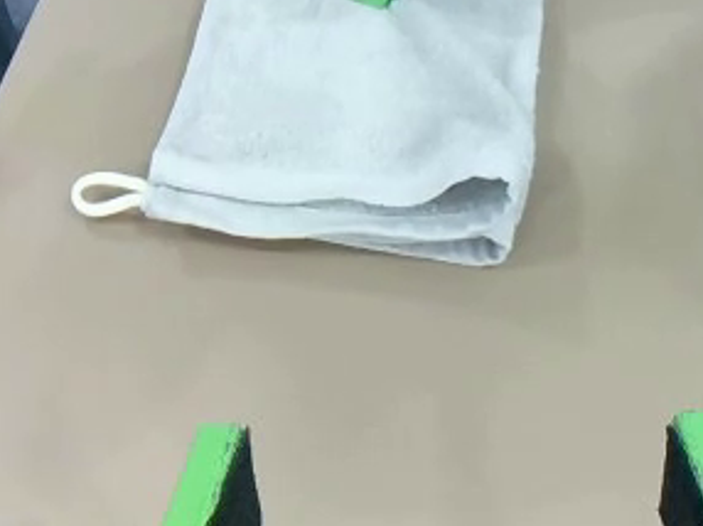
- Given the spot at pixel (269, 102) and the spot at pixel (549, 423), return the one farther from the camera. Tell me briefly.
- It would be the spot at pixel (269, 102).
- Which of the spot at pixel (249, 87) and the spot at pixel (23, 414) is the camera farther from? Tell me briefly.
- The spot at pixel (249, 87) is further away.
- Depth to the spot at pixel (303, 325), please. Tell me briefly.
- The spot at pixel (303, 325) sits about 0.391 m away.
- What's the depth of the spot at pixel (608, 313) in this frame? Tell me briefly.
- The spot at pixel (608, 313) sits about 0.393 m away.
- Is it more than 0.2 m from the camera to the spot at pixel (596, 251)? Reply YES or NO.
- YES.
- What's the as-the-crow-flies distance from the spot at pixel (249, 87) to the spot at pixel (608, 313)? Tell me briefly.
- About 0.212 m, straight-line.
